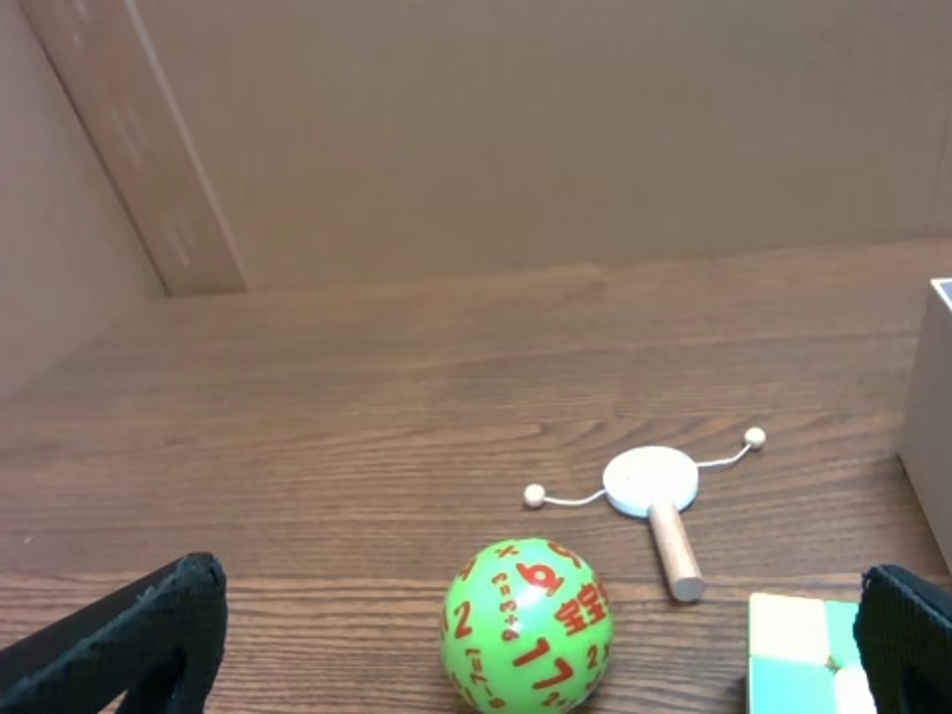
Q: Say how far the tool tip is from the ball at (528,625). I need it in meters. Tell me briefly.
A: 0.134 m from the fingertips.
